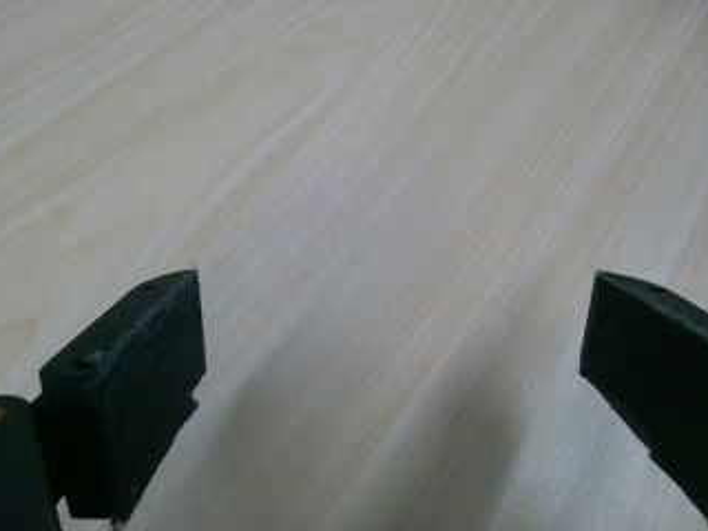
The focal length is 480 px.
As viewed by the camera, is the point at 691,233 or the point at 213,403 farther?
the point at 691,233

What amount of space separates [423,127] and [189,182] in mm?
78

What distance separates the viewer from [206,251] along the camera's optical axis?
13.6 cm

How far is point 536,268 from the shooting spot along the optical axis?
0.137 m

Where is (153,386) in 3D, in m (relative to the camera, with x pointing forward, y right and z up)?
(0.075, -0.031, -0.019)

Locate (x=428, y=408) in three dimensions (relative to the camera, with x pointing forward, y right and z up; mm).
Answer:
(118, 18, -35)

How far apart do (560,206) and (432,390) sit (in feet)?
0.234

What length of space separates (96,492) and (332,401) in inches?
2.40

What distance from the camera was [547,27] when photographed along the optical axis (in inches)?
7.39

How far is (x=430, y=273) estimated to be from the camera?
0.135 meters

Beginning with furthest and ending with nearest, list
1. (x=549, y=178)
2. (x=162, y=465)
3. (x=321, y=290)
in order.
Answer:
(x=549, y=178) > (x=321, y=290) > (x=162, y=465)

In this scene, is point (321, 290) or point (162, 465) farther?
point (321, 290)

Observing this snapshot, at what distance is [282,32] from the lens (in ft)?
0.593

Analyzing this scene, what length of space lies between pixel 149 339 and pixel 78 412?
1.5 centimetres

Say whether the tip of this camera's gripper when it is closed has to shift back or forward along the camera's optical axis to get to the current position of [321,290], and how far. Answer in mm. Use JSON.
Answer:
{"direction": "forward", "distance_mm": 18}

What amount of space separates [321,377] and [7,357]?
0.080 metres

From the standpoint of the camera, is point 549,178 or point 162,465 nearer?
point 162,465

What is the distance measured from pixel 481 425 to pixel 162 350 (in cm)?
7.7

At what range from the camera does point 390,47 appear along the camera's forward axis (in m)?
0.179

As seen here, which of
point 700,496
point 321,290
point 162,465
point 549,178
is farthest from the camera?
point 549,178

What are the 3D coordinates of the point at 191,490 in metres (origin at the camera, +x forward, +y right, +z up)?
(0.108, -0.037, -0.051)

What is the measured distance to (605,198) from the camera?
0.490 feet

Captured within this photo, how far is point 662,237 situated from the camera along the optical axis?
143 mm

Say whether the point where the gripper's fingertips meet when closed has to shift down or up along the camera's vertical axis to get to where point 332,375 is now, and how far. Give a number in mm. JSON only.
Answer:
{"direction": "down", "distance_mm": 20}

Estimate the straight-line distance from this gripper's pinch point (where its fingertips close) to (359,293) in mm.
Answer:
20

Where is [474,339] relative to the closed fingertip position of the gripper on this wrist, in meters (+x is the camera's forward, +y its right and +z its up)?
(0.013, 0.023, -0.012)

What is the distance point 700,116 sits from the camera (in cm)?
16.8
